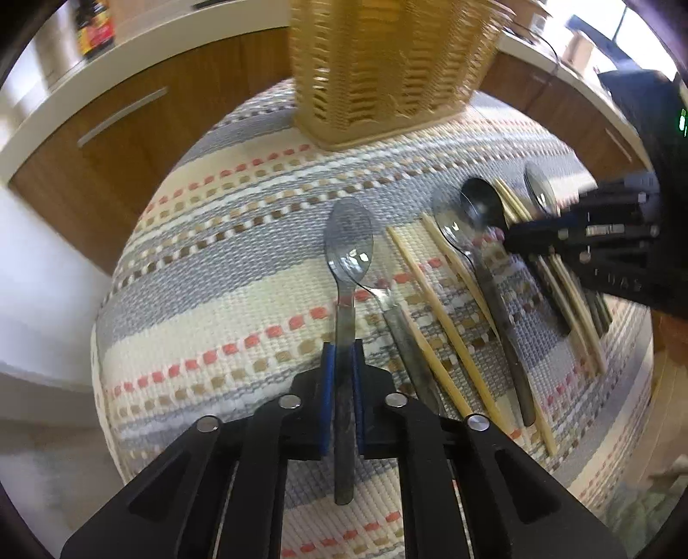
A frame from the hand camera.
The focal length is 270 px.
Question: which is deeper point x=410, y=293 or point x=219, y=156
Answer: point x=219, y=156

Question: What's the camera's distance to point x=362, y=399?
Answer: 8.3 cm

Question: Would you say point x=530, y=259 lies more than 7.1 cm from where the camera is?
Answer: yep

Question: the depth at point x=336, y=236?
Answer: 15.7 cm

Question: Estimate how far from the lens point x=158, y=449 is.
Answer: 10.3 cm

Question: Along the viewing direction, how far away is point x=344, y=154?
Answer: 18.5 cm

